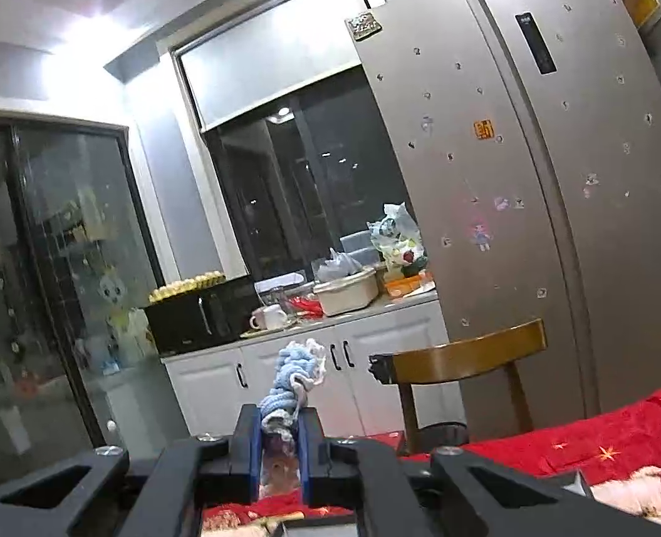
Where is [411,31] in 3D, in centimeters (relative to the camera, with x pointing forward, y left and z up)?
(128.9, -26.1, 72.5)

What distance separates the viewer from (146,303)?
2297 millimetres

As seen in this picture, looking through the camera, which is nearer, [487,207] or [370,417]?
[487,207]

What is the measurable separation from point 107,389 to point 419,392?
1.381m

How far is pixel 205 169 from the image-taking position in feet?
7.831

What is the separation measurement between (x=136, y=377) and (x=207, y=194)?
1.010 meters

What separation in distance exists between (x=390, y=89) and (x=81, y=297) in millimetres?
1576

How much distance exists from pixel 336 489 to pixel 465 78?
138.7 centimetres

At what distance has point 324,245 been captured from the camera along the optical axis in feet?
7.601

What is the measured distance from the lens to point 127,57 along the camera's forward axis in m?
2.372

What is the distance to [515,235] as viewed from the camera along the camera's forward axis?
1.278m

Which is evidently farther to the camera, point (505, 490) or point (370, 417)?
point (370, 417)

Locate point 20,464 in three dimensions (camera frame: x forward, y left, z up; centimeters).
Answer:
(135.8, 115.3, -72.6)

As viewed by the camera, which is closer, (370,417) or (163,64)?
(370,417)

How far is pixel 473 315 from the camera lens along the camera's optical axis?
1.340 meters

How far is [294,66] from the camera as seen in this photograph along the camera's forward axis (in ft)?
7.205

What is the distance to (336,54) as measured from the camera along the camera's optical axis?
2.131 metres
